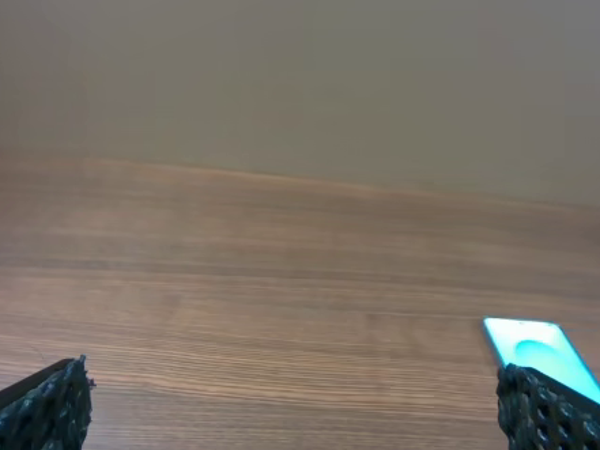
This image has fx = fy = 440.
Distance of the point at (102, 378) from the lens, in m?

It's 0.304 meters away.

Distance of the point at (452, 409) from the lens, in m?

It's 0.308 meters away.

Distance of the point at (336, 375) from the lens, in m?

It's 0.325 meters away.

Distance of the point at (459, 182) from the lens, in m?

It's 0.646 meters away.

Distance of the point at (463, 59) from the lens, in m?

It's 0.560 meters away.

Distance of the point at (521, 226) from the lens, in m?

It's 0.573 meters away.

